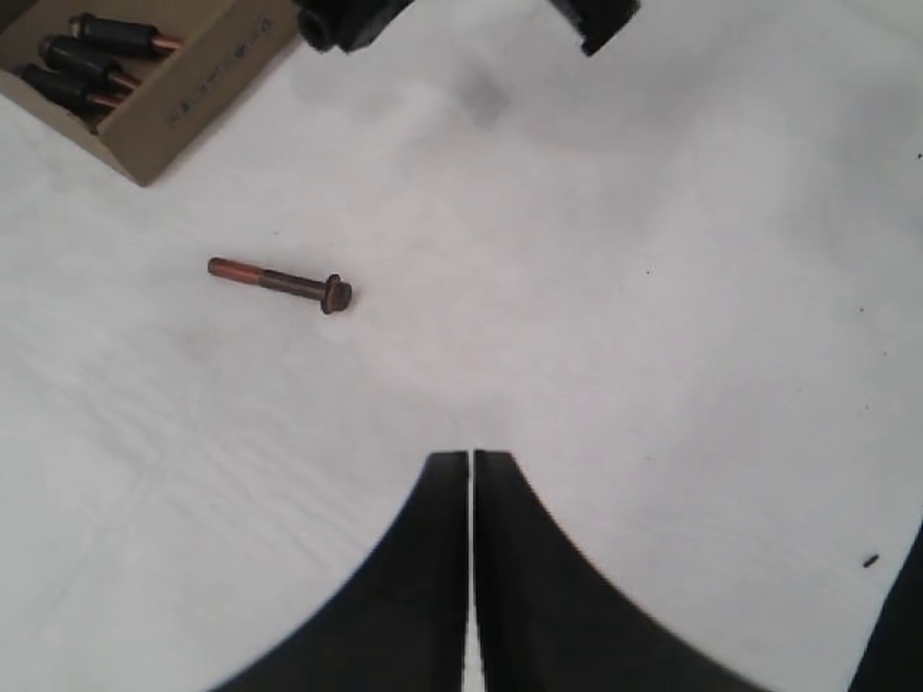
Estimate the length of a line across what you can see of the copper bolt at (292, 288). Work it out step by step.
Real span ≈ 6.8 cm
Edges: (225, 279), (350, 296)
Apparent span = √((350 − 225)² + (296 − 279)²) = 126 px
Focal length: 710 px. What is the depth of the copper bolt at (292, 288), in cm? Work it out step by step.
Depth = focal length × real span ÷ apparent span = 710 × 6.8 ÷ 126 = 38.3 cm
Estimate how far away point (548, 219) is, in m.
0.39
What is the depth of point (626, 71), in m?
0.42
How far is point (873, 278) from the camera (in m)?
0.38
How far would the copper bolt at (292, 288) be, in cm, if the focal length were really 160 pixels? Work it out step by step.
Depth = focal length × real span ÷ apparent span = 160 × 6.8 ÷ 126 = 8.6 cm
